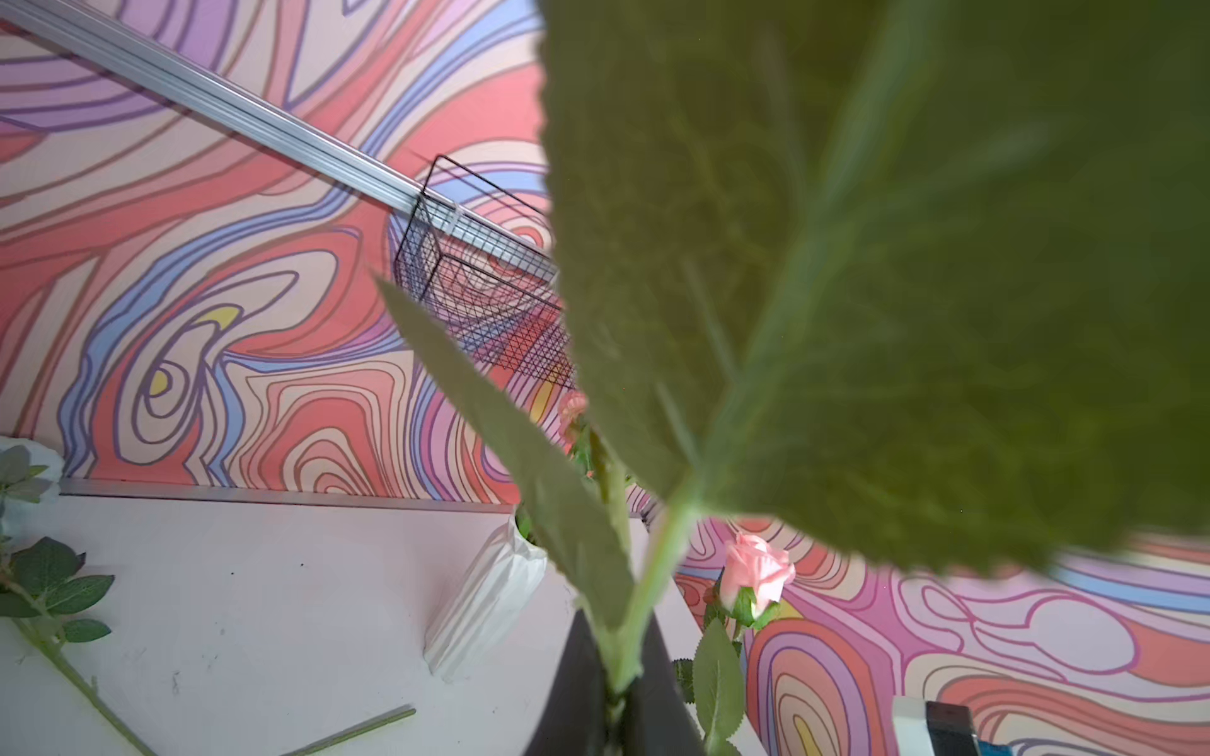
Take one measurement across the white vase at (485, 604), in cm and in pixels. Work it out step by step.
Actual span ≈ 7.7 cm
Edges: (460, 587), (514, 624)
Apparent span = sqrt((514 - 460)^2 + (624 - 587)^2) = 65 px
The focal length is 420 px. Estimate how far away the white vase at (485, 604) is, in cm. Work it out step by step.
Distance from the camera = focal length * actual span / apparent span = 420 * 7.7 / 65 = 49.8 cm
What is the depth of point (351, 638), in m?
0.516
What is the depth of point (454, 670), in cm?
53.4
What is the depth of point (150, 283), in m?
0.438
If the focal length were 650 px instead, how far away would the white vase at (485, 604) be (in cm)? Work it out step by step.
Distance from the camera = focal length * actual span / apparent span = 650 * 7.7 / 65 = 77.0 cm
